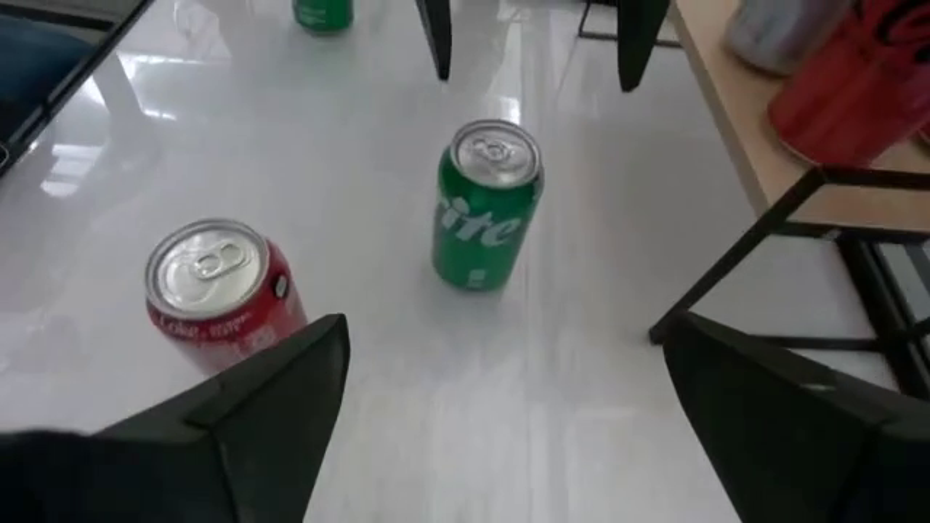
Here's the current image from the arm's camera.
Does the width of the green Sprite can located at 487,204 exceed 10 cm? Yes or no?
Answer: no
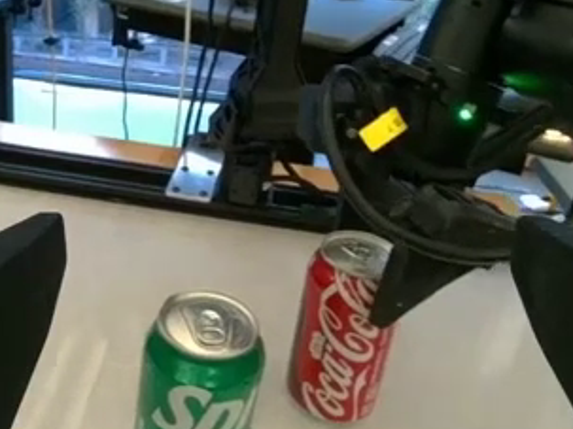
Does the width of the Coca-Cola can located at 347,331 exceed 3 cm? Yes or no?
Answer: yes
